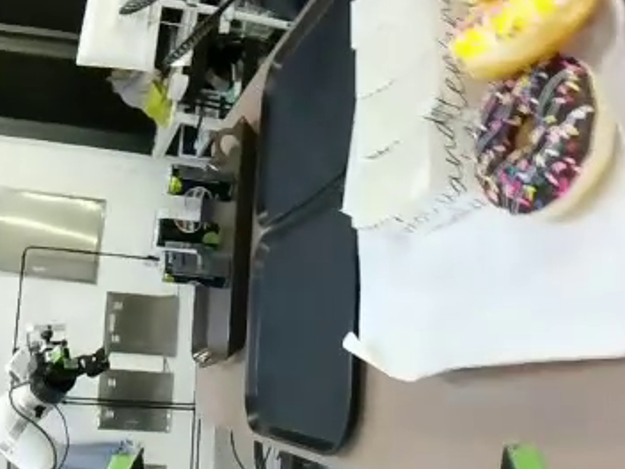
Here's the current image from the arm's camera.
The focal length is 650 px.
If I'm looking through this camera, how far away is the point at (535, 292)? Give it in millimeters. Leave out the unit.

319

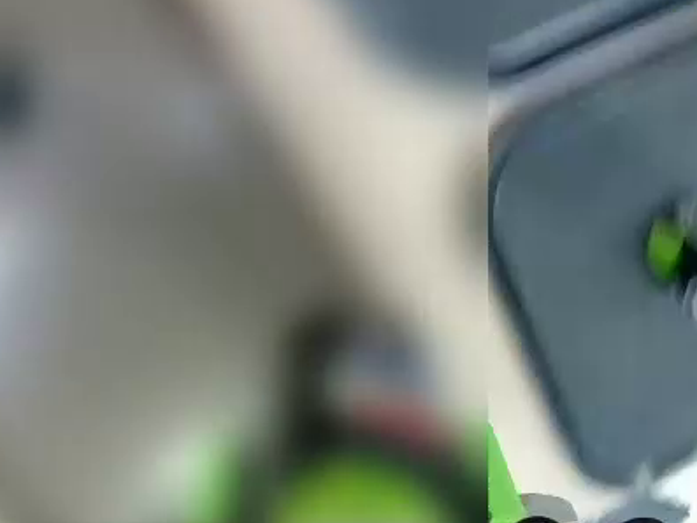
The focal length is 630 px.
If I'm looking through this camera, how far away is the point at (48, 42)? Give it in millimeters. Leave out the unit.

247

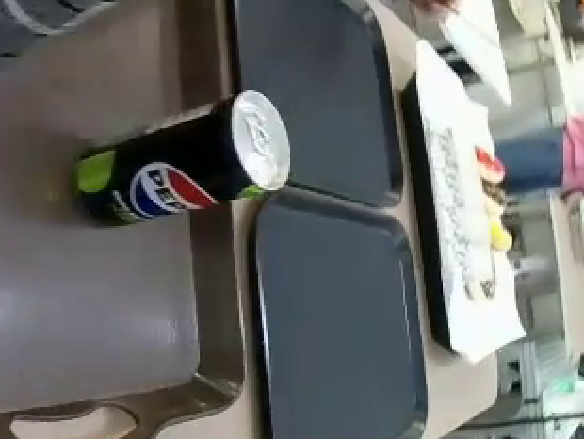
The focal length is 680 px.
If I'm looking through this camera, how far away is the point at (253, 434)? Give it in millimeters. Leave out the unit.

497

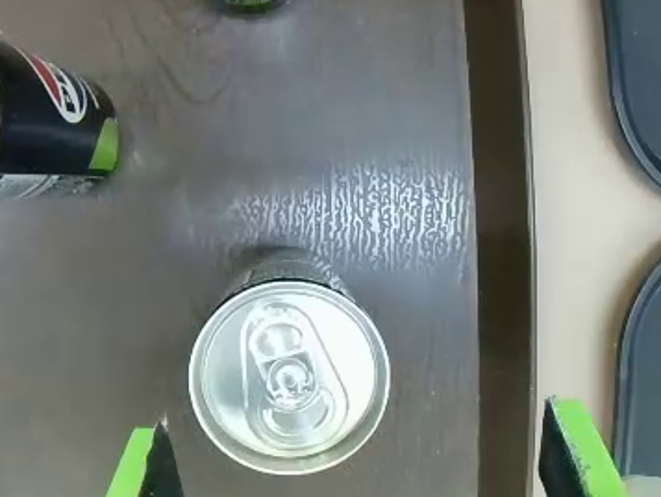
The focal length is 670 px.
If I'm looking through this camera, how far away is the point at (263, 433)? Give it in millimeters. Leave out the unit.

170

